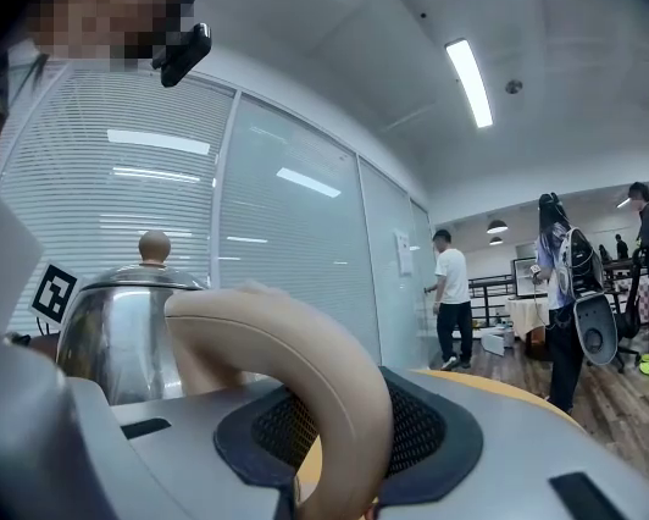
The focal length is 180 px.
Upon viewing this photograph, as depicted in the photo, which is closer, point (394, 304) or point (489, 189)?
point (394, 304)

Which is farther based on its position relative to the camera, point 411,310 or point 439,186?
point 439,186

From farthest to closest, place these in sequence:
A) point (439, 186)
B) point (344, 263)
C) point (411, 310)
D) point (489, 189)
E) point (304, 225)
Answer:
point (439, 186)
point (489, 189)
point (411, 310)
point (344, 263)
point (304, 225)

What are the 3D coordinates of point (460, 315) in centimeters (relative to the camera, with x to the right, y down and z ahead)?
(154.2, 62.2, 170.1)

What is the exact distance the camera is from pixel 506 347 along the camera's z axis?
1.626 meters

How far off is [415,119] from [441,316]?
287.2 cm

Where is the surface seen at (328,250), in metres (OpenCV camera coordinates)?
(0.026, -0.057, 1.147)

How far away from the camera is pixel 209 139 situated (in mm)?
776

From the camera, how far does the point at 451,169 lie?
2.672m

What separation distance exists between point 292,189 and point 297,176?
0.113 m

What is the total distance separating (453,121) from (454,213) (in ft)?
5.048

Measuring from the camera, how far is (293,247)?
38.85 inches

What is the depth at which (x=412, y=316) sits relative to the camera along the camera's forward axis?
1.786 m

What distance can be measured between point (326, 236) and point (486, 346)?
272.7cm

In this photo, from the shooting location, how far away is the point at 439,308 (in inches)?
69.76

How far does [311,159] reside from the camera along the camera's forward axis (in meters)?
1.200

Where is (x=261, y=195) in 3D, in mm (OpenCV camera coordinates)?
(-323, -327, 918)

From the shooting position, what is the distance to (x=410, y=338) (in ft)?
5.494

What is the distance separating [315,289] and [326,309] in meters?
0.136

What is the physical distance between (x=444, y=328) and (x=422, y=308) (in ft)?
1.244

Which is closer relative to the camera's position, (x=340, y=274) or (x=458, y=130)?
(x=340, y=274)

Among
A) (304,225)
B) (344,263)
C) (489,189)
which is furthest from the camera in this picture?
(489,189)

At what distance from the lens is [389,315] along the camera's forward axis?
147.7 centimetres
